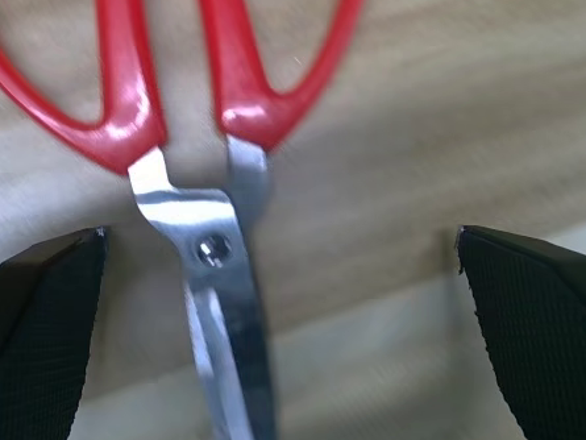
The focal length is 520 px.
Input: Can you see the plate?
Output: no
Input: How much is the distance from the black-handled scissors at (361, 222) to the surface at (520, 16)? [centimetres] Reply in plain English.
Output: I don't see the black-handled scissors anywhere in the frame.
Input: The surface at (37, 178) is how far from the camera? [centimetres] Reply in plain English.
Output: Seen from the camera, the surface at (37, 178) lies at a depth of 10.0 cm.
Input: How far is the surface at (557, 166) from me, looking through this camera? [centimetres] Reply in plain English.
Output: The surface at (557, 166) has a depth from the camera of 12.2 cm.
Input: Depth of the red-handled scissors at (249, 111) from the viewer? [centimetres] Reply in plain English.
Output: The distance from the camera to the red-handled scissors at (249, 111) is 10.0 cm.
